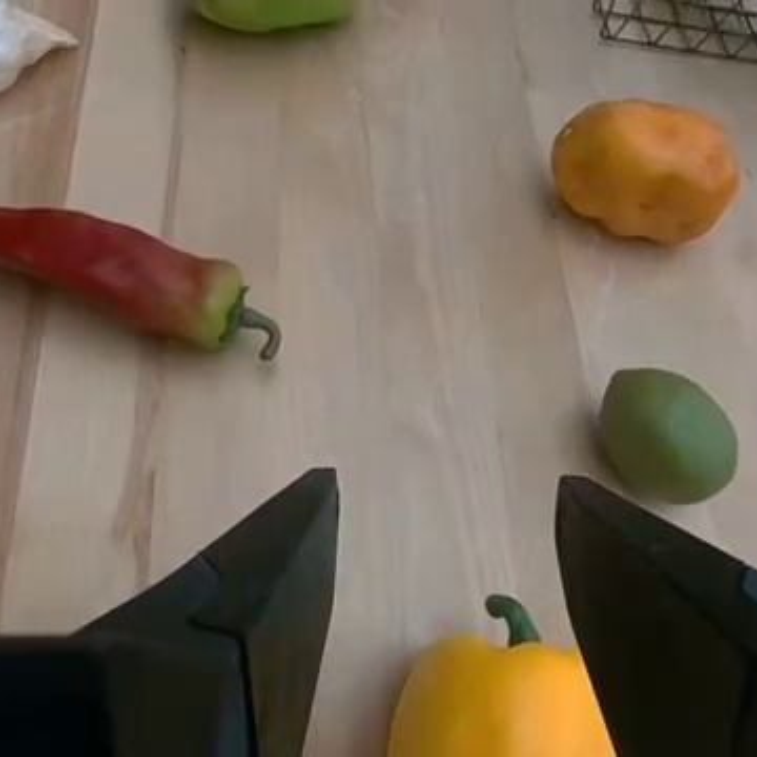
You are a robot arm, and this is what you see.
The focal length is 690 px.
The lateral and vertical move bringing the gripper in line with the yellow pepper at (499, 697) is 1.8 centimeters right and 9.0 centimeters down.
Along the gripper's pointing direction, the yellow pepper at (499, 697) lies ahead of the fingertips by 4.8 centimeters.
